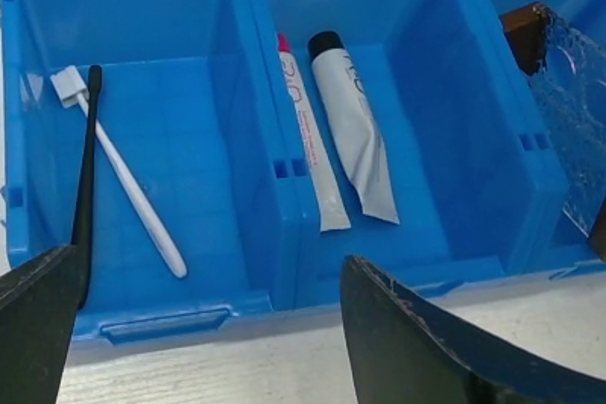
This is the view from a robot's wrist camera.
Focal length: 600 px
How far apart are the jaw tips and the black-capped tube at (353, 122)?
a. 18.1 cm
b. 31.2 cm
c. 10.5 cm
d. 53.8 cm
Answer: b.
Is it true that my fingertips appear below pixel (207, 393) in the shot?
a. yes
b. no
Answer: b.
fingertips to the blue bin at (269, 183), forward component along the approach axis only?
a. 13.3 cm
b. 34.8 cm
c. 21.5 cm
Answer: a.
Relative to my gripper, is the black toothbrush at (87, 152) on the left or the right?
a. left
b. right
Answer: a.
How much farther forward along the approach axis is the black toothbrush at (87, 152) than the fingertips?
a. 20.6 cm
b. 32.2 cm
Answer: a.
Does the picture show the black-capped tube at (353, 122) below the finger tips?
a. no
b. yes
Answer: a.
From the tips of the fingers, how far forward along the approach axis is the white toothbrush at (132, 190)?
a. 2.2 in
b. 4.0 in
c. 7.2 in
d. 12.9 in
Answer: c.
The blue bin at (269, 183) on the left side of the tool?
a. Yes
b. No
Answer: b.
